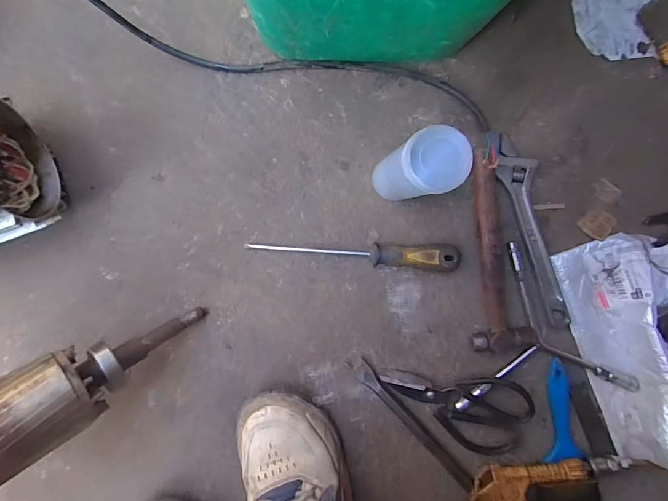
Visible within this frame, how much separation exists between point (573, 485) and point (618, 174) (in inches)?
15.18

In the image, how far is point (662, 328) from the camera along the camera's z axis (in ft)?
1.548

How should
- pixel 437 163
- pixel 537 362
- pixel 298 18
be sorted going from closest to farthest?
pixel 437 163
pixel 298 18
pixel 537 362

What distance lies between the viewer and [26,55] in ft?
1.408

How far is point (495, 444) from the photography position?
49.6 cm

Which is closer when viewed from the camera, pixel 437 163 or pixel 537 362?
pixel 437 163

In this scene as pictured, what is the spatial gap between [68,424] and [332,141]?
38.3 centimetres

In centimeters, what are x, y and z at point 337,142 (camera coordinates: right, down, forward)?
(0.5, -13.3, 46.8)

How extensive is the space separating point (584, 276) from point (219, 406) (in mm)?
476

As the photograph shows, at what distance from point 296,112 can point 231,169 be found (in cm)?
10.4

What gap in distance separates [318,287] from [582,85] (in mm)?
429

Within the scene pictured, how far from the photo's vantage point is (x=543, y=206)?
0.485 meters

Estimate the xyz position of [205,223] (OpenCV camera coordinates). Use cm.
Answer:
(-15.4, -3.4, 46.4)

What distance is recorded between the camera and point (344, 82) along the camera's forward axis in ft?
1.512

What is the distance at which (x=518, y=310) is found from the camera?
488 millimetres

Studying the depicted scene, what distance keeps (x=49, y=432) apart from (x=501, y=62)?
61.9cm

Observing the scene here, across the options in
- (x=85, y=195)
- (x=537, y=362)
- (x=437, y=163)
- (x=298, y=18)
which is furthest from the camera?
(x=537, y=362)

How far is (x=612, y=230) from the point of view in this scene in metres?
0.490

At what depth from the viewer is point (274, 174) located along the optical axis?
1.526ft

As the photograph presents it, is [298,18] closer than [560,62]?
Yes

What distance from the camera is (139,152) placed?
450mm

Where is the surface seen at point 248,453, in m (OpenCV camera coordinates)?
(-0.092, 0.215, 0.427)
